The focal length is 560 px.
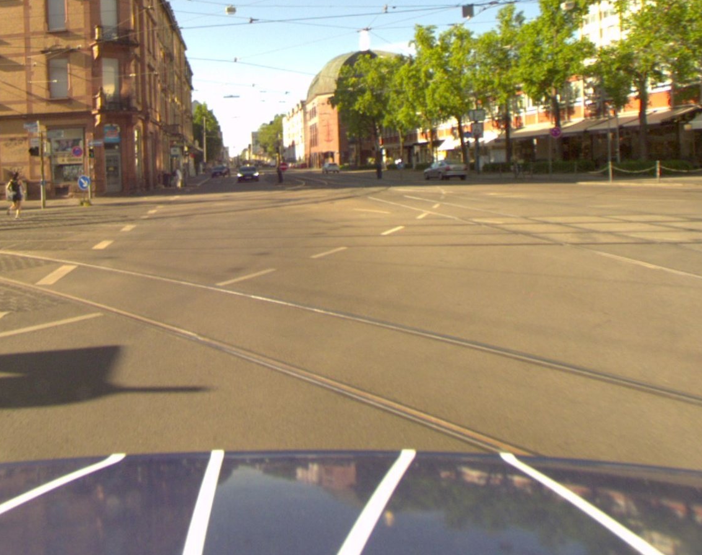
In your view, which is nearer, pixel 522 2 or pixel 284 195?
pixel 284 195

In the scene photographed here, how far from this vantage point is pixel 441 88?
189 ft

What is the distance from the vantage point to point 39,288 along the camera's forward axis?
281 inches

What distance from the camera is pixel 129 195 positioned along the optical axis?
97.9 feet

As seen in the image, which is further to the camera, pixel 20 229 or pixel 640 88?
pixel 640 88

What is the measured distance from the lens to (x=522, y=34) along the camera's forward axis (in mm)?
48844

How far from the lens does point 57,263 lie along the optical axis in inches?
354

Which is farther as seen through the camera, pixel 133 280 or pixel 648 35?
pixel 648 35

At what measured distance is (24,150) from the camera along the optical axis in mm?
28185

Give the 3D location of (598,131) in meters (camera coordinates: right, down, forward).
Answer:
(19.43, -12.33, 51.00)

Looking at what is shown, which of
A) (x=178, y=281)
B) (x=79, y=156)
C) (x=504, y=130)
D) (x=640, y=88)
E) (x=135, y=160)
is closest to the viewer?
(x=178, y=281)

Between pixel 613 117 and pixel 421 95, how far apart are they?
2976 cm

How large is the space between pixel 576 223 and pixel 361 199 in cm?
471

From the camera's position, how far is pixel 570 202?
492 inches

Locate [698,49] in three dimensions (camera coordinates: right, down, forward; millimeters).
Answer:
(17796, -12327, 33322)

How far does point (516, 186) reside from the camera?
16.6 meters

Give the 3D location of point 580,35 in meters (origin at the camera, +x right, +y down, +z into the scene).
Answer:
(12.92, -14.33, 35.01)

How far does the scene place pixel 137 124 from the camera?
2957cm

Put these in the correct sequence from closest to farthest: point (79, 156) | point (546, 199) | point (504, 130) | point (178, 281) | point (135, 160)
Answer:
point (178, 281)
point (546, 199)
point (79, 156)
point (135, 160)
point (504, 130)

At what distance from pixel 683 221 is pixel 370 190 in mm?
7322

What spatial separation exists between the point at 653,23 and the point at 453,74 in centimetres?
2442

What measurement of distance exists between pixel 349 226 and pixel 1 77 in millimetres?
29212

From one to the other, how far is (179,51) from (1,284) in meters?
55.5
